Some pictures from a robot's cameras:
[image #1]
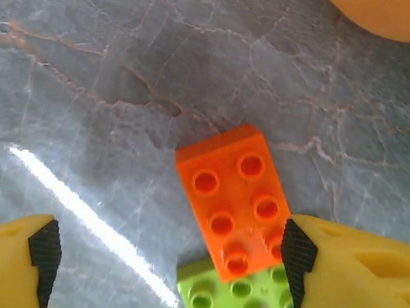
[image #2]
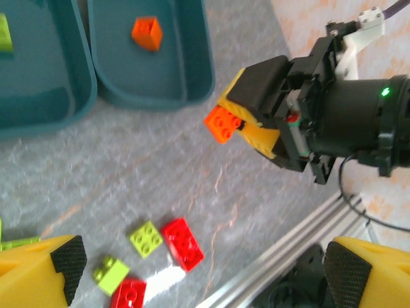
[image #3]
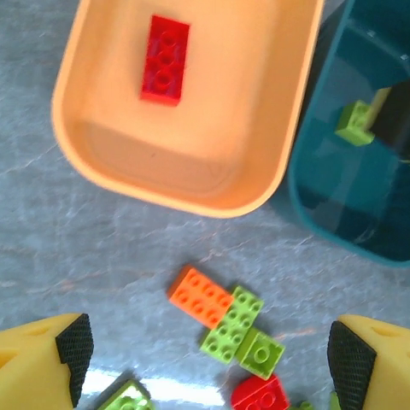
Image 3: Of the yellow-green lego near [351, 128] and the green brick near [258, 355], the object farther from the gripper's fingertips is the yellow-green lego.
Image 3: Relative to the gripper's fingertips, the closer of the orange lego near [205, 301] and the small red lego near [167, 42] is the orange lego.
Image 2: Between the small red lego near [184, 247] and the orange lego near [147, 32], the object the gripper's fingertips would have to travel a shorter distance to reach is the small red lego.
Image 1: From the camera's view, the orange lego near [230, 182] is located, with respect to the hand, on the right.
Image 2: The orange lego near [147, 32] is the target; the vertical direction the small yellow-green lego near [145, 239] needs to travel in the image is up.
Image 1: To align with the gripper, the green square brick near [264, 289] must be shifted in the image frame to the left.
